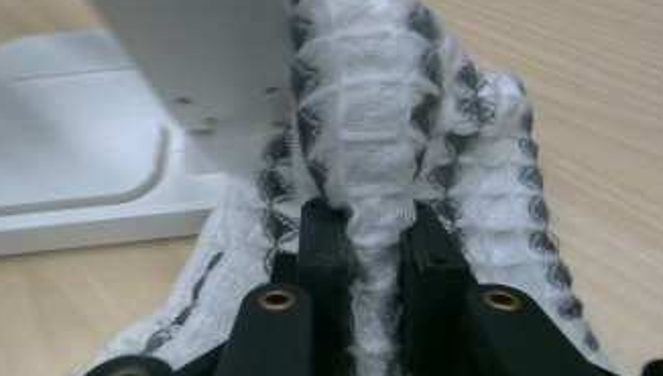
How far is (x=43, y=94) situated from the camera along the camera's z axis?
7.11 inches

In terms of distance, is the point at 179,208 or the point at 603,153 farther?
the point at 603,153

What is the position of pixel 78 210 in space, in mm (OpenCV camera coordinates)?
(-85, 7, 145)

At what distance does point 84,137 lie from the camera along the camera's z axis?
0.164 m

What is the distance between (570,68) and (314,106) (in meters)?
0.159

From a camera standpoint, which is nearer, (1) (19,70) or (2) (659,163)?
(2) (659,163)

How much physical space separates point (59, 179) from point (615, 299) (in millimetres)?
183

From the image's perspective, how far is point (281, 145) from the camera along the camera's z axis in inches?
4.82

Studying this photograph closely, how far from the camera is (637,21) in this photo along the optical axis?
0.725ft

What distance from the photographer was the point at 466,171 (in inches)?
4.41

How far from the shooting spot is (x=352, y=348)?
0.081 metres

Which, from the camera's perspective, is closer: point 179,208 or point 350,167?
point 350,167

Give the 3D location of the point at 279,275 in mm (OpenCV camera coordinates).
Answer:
(-10, 16, 82)

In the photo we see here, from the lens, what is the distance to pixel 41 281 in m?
0.141

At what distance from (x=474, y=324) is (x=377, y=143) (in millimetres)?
38

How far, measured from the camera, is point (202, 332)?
0.095 meters

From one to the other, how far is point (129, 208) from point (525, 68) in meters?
0.175

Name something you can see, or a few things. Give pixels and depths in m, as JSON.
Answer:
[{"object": "fabric", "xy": [371, 161], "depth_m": 0.086}]
